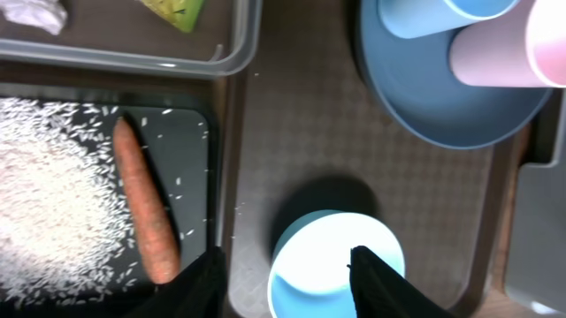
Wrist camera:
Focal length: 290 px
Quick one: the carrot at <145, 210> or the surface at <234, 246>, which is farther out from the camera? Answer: the surface at <234, 246>
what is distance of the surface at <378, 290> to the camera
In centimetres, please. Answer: approximately 6.5 centimetres
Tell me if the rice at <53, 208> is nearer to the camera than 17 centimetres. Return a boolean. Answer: false
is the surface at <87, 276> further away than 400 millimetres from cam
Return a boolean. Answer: false
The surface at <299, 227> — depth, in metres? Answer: approximately 0.234 metres
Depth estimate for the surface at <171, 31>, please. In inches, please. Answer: approximately 8.9 inches
